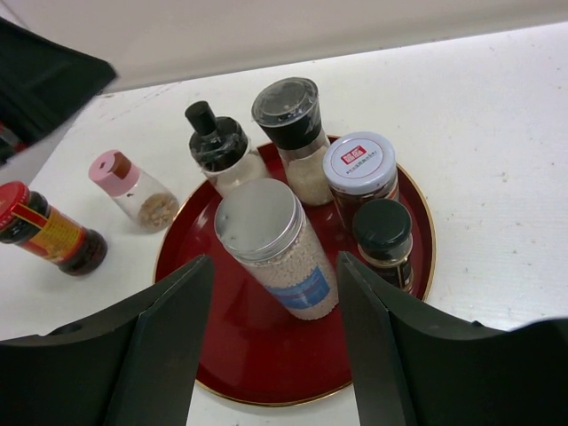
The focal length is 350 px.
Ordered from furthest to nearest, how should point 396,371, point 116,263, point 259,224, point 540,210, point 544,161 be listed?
point 116,263
point 544,161
point 540,210
point 259,224
point 396,371

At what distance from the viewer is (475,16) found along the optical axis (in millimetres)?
479

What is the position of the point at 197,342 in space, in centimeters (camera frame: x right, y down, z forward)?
(-3.2, 4.5, 12.4)

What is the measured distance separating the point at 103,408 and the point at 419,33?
59.6 centimetres

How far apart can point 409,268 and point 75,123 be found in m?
0.721

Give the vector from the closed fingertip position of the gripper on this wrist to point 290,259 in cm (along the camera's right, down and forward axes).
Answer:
(0.8, 1.0, 8.4)

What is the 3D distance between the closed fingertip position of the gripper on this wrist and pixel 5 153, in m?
0.171

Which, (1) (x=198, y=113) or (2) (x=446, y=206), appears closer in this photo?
(1) (x=198, y=113)

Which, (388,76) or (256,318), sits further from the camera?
(388,76)

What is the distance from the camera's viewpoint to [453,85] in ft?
1.426

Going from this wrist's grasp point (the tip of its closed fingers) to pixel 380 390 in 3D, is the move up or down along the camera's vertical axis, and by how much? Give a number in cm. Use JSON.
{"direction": "down", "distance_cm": 2.3}

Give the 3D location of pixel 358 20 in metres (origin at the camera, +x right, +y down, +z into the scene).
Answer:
(0.111, -0.296, 0.524)

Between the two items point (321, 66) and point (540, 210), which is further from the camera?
point (321, 66)

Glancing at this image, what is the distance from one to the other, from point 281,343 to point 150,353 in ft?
0.865

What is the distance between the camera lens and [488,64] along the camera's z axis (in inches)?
17.08

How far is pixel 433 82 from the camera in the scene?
0.449 m

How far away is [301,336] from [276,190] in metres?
0.163

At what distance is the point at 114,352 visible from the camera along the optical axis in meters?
0.066

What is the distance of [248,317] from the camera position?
35.5 cm

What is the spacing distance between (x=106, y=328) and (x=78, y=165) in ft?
2.144

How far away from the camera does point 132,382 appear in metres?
0.074

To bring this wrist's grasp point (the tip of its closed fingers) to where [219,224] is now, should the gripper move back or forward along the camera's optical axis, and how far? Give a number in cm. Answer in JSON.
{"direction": "forward", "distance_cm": 8.1}

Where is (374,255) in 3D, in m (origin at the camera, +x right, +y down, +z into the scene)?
(0.063, 0.028, 0.249)

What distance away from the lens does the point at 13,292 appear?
1.631ft

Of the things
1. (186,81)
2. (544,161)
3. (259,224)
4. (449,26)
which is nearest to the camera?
(259,224)

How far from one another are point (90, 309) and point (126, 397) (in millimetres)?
426

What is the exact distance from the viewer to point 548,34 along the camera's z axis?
0.429 meters
